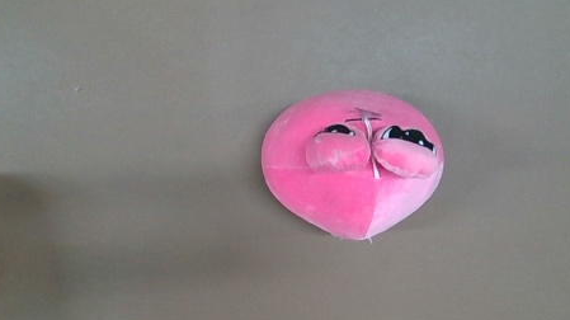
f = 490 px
1. How wide does the toy at (x=351, y=156) measure? Give it in centimeters.
17.4 cm
2. Give the depth of the toy at (x=351, y=156) relative to the camera. Give it in centimeters.
38.8 cm
